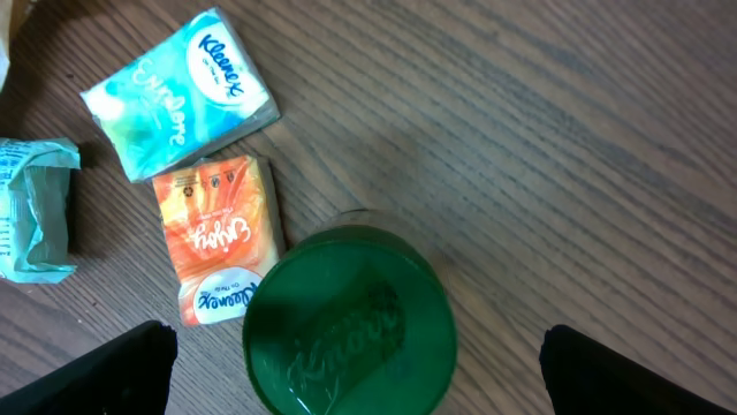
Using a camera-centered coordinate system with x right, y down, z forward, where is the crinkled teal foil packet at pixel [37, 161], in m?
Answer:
(-0.150, -0.020, 0.169)
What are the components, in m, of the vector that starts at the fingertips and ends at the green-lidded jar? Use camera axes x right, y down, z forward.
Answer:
(-0.004, 0.007, 0.019)
